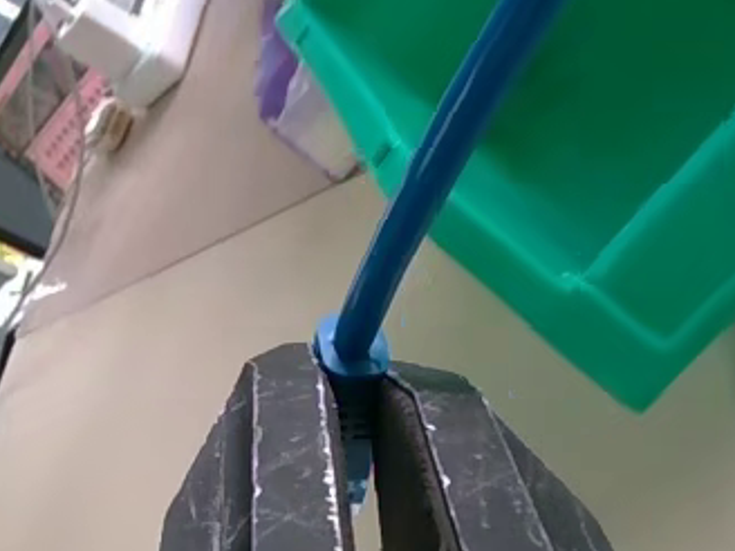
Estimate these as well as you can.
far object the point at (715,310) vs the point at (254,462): the point at (715,310)
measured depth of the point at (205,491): 2.7 inches
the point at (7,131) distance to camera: 40.9 inches
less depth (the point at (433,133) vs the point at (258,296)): the point at (433,133)
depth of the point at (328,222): 14.8 inches
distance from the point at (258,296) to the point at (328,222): 2.0 inches
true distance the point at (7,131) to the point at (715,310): 39.8 inches
